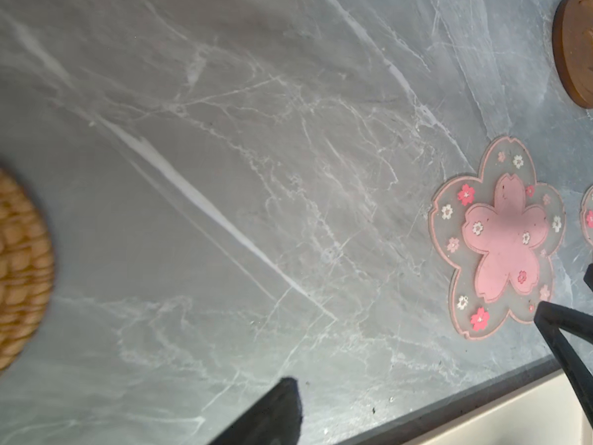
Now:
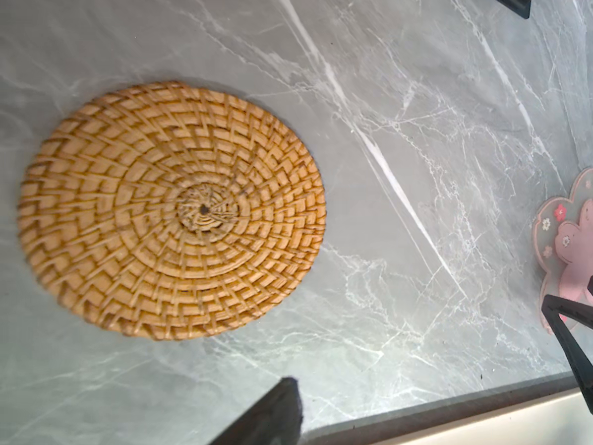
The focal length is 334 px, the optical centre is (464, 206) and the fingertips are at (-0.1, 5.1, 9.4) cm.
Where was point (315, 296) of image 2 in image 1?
[60, 369]
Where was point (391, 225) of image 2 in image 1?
[191, 248]
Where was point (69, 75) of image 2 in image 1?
out of view
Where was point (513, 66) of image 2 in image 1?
[374, 16]
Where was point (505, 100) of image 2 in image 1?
[366, 62]
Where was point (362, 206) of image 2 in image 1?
[130, 229]
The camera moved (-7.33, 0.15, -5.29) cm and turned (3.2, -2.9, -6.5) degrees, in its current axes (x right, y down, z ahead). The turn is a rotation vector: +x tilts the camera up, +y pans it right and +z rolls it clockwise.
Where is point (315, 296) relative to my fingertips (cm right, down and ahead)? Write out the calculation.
Same point in image 1: (60, 369)
Lens distortion: small
With the camera's turn undone = (60, 369) rotated by (-3.2, 2.9, 6.5) degrees = (74, 337)
Disparity in x = 74 - 315 = -241 px
Pixels from centre = 74 - 464 = -390 px
Depth = (focal length * move right - pixels from centre * move ahead) / disparity = (334 * (-7.33) - (-390) * (-5.29)) / (-241) = (-2448.22 - 2063.1) / (-241) = -4511.32 / (-241) = 18.7 cm
Right of the camera ~ -8.3 cm
Down from the camera ~ 4.7 cm
Offset = (right, down, depth) - fingertips = (-8.3, 4.7, 18.7) - (-0.1, 5.1, 9.4) = (-8.2, -0.4, 9.3) cm
Between the fingers? no
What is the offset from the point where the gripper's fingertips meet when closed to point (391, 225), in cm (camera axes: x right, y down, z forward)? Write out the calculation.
Same point in image 1: (191, 248)
Lens distortion: small
With the camera's turn undone = (191, 248) rotated by (-3.2, 2.9, 6.5) degrees = (213, 236)
Disparity in x = 213 - 391 = -178 px
Pixels from centre = 213 - 464 = -251 px
Depth = (focal length * move right - pixels from centre * move ahead) / disparity = (334 * (-7.33) - (-251) * (-5.29)) / (-178) = (-2448.22 - 1327.79) / (-178) = -3776.01 / (-178) = 21.2 cm
Right of the camera = (x - centre x) * depth / focal length = (391 - 464) * 21.2 / 334 = -4.6 cm
Down from the camera = (y - centre y) * depth / focal length = (225 - 206) * 21.2 / 334 = 1.2 cm
Offset = (right, down, depth) - fingertips = (-4.6, 1.2, 21.2) - (-0.1, 5.1, 9.4) = (-4.5, -3.9, 11.8) cm
Between the fingers? no
